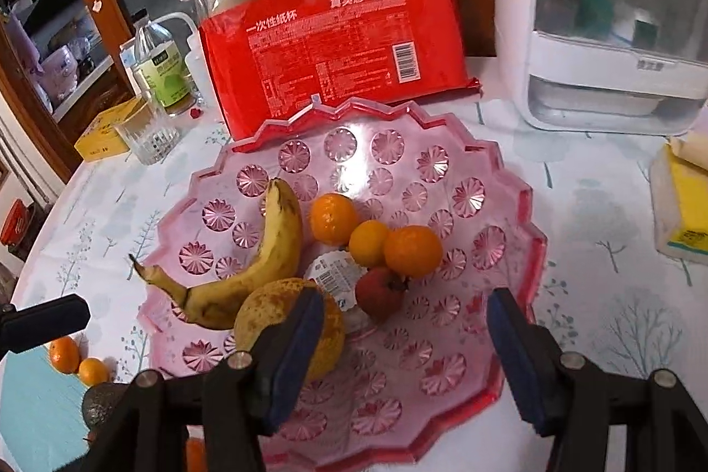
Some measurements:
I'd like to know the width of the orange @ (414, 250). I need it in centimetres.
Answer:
~3.8 cm.
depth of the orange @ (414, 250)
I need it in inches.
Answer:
~8.3 in.
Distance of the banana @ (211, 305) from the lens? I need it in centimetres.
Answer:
~18.7 cm.
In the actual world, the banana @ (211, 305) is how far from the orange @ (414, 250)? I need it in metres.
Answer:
~0.138 m.
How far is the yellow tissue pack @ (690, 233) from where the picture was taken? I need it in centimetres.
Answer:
~19.4 cm.
